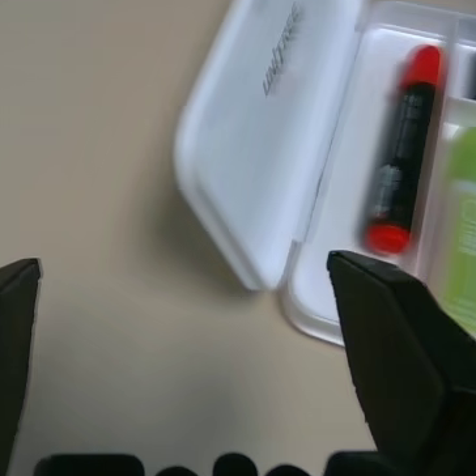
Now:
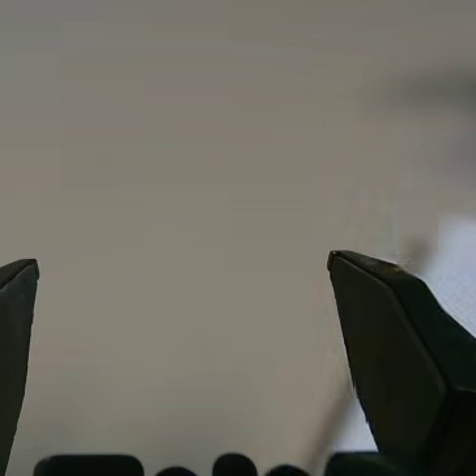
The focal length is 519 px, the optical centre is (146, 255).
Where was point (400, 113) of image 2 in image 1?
out of view
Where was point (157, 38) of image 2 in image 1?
out of view
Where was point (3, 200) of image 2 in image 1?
out of view
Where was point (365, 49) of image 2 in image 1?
out of view
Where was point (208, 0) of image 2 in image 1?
out of view
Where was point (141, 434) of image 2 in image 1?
[133, 285]
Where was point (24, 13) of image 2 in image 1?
out of view
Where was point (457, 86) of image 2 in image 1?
out of view
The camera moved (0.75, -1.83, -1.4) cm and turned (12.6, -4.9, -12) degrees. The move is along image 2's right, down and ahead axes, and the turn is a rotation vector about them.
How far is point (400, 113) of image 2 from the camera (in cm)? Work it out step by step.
In image 1: out of view, so can't triangulate
Estimated depth ≈ 39.3 cm
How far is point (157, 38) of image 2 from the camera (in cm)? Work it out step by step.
In image 1: out of view, so can't triangulate
Estimated depth ≈ 46.8 cm
